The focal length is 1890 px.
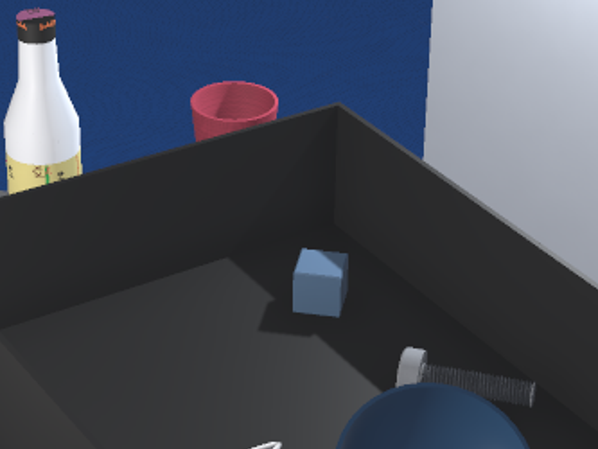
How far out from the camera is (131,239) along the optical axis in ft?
5.08

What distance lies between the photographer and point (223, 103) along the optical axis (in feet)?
5.49

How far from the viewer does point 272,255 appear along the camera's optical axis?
1.62 metres

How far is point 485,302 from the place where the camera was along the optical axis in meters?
1.49

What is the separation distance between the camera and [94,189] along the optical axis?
59.16 inches

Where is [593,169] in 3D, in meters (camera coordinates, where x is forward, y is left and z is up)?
(1.858, -0.290, 0.054)

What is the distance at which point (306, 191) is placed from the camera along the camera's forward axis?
1630 millimetres

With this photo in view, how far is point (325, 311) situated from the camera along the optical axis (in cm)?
153.6

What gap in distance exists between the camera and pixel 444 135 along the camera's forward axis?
1.97 metres

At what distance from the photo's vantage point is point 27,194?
1.47 m
